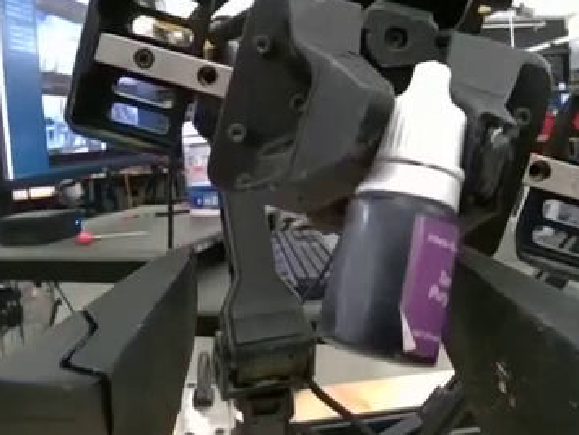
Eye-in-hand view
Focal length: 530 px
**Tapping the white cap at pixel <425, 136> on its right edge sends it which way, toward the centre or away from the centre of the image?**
Toward the centre.

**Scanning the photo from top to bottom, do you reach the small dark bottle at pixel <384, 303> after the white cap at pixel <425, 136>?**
Yes.

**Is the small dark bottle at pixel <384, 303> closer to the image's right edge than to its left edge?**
Yes.

